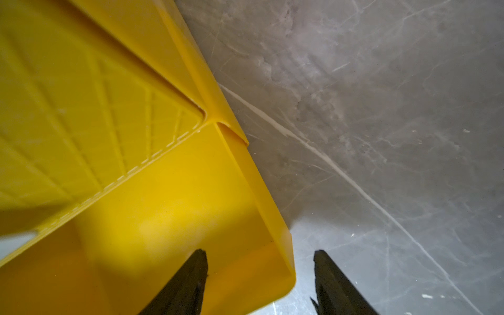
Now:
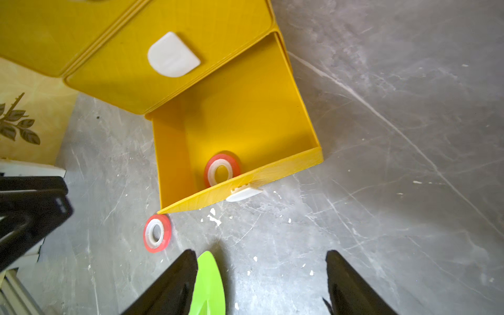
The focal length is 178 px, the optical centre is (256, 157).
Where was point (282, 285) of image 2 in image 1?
out of view
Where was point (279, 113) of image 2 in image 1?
[230, 193]
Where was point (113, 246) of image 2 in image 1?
out of view
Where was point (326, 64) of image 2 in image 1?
[289, 116]
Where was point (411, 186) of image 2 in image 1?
[421, 302]
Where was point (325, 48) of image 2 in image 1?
[285, 91]
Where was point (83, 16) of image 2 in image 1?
out of view
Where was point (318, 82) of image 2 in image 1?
[282, 145]
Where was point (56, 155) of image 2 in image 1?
out of view
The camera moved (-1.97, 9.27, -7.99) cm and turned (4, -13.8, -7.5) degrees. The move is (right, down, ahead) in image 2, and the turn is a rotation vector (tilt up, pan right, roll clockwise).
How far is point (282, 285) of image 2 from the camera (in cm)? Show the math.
Match in image 1: out of view, so can't triangulate
Estimated depth ~ 19.3 cm
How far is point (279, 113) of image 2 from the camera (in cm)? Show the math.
Match in image 1: (230, 193)
Lens distortion: small
With the camera's turn undone = (230, 193) rotated by (-4, 13.8, 7.5) degrees = (268, 205)
Disparity in y = 205 - 113 = 92 px
Pixels from centre = 205 - 157 = 48 px
Depth = (focal length * move down - pixels from centre * move ahead) / disparity = (178 * 9.27 - 48 * (-7.99)) / 92 = (1650.06 - (-383.52)) / 92 = 2033.58 / 92 = 22.1 cm
